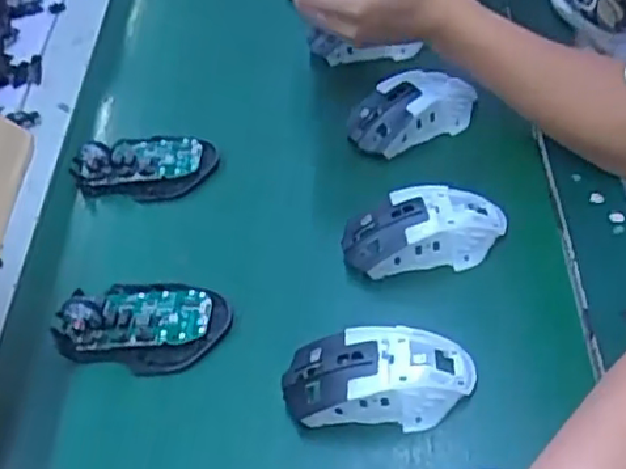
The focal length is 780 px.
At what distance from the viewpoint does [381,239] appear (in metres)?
0.539

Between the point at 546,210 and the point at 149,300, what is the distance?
0.318 m

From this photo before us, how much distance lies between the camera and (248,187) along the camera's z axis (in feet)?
2.178

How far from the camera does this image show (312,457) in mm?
463

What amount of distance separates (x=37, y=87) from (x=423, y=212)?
1.403ft

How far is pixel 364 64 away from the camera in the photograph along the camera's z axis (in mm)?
721

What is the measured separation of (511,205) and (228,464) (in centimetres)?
31.3

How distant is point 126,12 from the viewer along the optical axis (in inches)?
50.12

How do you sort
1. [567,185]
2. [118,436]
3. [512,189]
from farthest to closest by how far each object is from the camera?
[512,189]
[567,185]
[118,436]

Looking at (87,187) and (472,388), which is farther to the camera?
(87,187)

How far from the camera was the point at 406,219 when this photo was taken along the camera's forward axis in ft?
1.755

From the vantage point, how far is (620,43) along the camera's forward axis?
25.58 inches

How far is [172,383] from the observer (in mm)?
515

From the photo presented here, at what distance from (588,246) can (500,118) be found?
159 millimetres

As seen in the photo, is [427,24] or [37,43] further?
[37,43]

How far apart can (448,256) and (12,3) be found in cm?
58.5

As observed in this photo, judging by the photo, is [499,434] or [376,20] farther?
[376,20]

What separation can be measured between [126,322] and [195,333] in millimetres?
50

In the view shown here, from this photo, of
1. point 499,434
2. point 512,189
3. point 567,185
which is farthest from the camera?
point 512,189

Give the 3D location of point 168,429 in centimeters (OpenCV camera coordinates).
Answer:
(-9.1, 12.3, 49.4)

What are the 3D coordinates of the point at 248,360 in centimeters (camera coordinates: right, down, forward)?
(-4.3, 8.5, 52.1)

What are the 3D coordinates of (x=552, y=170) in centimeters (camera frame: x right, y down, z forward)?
(18.1, -4.8, 58.2)

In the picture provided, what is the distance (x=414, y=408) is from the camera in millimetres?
454
